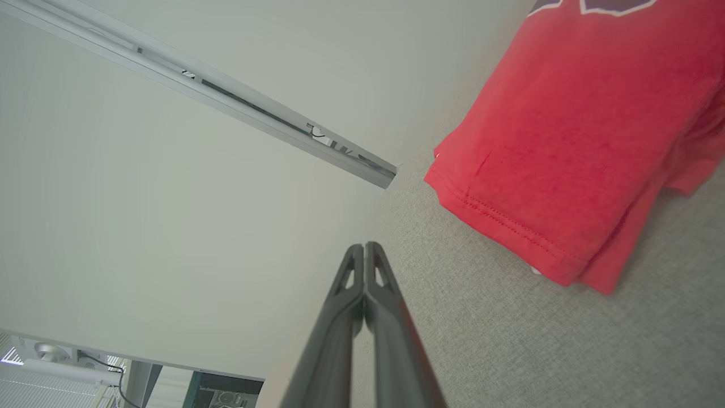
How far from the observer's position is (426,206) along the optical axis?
32.2cm

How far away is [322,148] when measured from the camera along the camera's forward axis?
27.88 inches

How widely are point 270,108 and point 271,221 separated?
0.996 feet

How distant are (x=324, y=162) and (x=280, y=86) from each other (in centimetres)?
20.1

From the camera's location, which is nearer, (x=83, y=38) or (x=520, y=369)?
(x=520, y=369)

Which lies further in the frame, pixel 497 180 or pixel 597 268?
pixel 497 180

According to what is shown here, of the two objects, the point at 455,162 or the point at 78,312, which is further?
the point at 78,312

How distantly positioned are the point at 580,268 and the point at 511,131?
3.59 inches

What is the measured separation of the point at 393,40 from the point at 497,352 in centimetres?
63.4

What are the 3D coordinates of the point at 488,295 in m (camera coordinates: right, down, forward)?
(0.094, 0.052, 0.208)

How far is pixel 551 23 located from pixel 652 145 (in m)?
0.104

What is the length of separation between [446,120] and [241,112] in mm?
492

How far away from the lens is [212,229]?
78.3 centimetres

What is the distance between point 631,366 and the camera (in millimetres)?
130

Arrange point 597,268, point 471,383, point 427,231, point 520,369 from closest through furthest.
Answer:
1. point 597,268
2. point 520,369
3. point 471,383
4. point 427,231

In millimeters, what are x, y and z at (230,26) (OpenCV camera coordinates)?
(-271, -405, 548)

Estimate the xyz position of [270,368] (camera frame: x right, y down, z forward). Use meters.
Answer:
(-0.387, 0.582, 1.135)

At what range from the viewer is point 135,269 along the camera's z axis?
2.675ft

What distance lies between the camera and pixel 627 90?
13.0cm

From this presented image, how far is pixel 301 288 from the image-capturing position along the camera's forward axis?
0.933m

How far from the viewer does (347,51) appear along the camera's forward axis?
1.948ft

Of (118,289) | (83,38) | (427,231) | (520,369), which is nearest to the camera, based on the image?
(520,369)

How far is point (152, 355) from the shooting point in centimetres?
100.9
